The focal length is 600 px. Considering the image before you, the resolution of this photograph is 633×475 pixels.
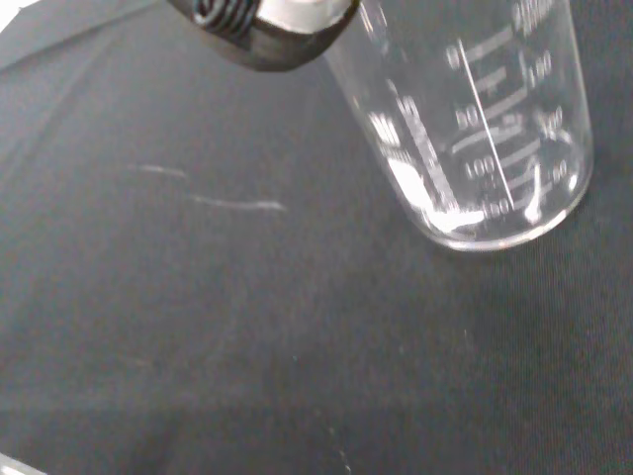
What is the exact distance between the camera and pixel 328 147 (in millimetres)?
273

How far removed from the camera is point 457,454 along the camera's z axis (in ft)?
0.54

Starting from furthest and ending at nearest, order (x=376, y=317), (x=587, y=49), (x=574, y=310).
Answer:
(x=587, y=49) → (x=376, y=317) → (x=574, y=310)

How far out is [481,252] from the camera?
0.653 feet

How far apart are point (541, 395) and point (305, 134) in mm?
169

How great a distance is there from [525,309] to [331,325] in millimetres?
65

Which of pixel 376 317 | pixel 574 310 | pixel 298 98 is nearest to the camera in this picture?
pixel 574 310

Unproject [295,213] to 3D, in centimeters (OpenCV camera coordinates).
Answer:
(-1.0, -1.1, 25.6)

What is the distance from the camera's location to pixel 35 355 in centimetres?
27.8

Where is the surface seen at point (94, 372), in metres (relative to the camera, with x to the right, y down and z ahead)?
(-0.093, 0.056, 0.252)

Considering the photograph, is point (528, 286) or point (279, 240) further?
point (279, 240)

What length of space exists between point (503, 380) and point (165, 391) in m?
0.12

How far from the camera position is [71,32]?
0.57 meters

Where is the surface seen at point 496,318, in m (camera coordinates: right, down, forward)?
(0.053, 0.024, 0.182)

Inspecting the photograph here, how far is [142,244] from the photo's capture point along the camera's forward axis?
0.29 m

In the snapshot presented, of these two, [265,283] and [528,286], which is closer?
[528,286]

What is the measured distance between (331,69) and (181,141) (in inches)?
3.70

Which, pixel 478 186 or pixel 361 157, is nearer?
pixel 478 186

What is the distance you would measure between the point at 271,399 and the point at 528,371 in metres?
0.08

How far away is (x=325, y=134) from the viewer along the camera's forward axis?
11.04 inches

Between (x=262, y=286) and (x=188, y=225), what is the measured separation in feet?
0.22

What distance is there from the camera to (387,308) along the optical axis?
203 millimetres

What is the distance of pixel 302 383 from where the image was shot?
0.658 ft
